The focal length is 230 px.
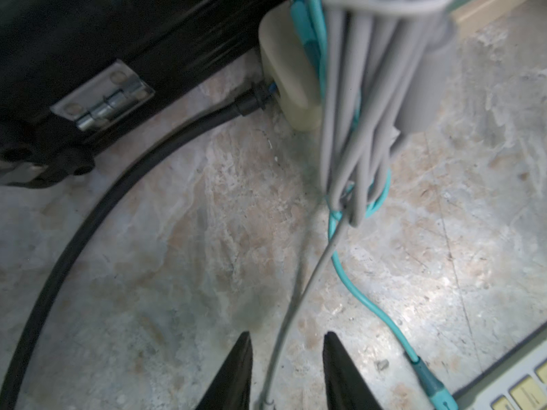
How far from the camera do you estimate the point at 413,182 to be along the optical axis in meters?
0.124

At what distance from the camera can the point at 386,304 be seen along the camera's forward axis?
124 millimetres

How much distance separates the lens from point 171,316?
134 millimetres

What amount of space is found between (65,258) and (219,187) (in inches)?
3.63

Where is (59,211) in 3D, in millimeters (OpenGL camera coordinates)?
(-123, -4, -141)

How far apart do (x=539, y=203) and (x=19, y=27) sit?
0.764 ft

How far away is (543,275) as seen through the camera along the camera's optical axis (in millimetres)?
117

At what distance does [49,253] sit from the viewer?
0.462ft

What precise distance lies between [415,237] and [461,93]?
0.079 meters

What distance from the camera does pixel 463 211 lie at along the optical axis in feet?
0.399

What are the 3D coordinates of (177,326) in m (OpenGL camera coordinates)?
(-0.054, -0.065, -0.134)

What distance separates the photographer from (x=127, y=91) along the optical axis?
101mm

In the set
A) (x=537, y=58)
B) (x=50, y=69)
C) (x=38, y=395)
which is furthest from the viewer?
(x=38, y=395)

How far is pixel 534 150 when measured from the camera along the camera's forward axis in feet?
0.390

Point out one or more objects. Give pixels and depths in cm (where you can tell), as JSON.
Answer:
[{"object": "grey cable", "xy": [351, 88]}, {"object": "counter", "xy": [177, 247], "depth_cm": 13.5}]

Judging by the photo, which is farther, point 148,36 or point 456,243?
point 456,243

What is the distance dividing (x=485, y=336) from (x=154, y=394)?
19.0 cm

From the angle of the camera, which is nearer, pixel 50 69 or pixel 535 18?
pixel 50 69
